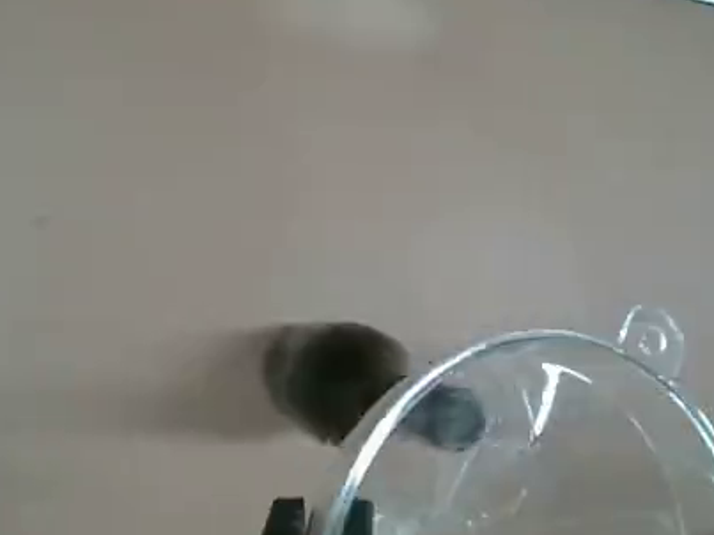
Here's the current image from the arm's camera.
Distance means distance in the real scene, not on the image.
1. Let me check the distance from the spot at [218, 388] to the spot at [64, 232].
17.1 centimetres
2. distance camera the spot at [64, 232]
53.5 centimetres
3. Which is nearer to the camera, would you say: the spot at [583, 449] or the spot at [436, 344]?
The spot at [583, 449]
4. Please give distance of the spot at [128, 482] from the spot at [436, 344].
28.2 centimetres
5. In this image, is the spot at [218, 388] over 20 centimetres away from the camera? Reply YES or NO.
YES
